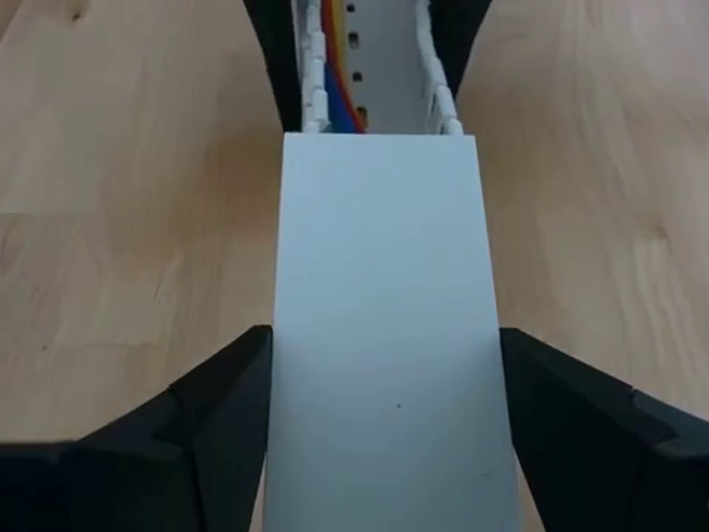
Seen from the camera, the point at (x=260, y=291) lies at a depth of 17.4 cm.
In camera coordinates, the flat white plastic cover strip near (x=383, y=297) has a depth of 10.8 cm.
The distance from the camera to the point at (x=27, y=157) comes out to 21.1 cm.
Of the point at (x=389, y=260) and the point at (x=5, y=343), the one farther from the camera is the point at (x=5, y=343).
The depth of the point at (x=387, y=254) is 11.3 cm.
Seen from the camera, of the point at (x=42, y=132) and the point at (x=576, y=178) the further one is the point at (x=42, y=132).
